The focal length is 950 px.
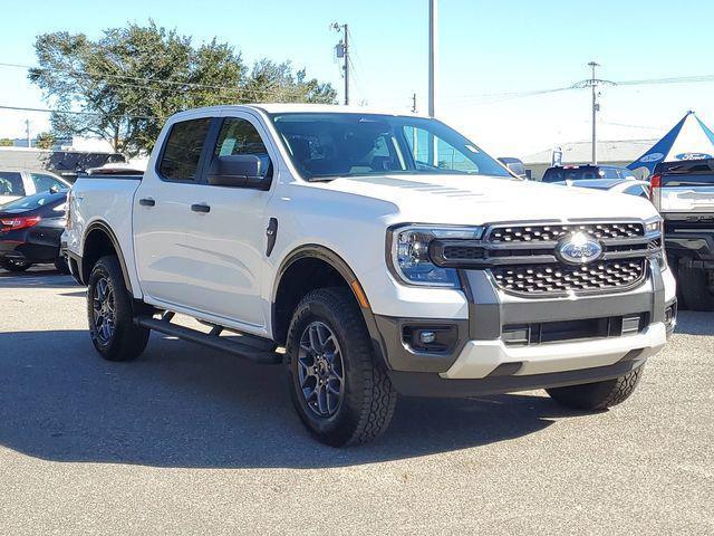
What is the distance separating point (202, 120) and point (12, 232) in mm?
9741

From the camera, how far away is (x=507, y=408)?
6.21 metres

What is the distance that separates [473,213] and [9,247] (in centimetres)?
1266

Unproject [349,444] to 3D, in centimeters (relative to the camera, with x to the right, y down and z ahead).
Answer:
(-4, 97, 520)

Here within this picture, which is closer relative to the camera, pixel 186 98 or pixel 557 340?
pixel 557 340

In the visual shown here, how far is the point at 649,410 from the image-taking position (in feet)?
19.9

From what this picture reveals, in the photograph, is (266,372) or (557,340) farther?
(266,372)

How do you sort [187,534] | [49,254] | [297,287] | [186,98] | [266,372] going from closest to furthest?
[187,534], [297,287], [266,372], [49,254], [186,98]

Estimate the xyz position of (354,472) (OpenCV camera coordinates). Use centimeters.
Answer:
(-1, 105, 488)

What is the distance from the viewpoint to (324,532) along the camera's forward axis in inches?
160

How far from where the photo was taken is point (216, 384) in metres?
7.14

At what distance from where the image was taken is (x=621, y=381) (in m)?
5.82

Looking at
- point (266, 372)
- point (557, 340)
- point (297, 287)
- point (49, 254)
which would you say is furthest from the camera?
point (49, 254)

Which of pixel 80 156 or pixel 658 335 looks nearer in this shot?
pixel 658 335

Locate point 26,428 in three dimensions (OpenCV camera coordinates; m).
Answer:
(-2.04, 0.99, 5.84)

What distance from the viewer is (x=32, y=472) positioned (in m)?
4.95

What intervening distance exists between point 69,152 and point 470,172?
2132 inches

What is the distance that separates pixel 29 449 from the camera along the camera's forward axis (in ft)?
17.6

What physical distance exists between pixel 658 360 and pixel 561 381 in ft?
10.1

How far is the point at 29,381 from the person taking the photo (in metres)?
7.23

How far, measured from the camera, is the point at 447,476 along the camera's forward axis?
15.7 feet

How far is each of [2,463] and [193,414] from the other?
1352 mm

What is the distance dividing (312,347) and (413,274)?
930 millimetres
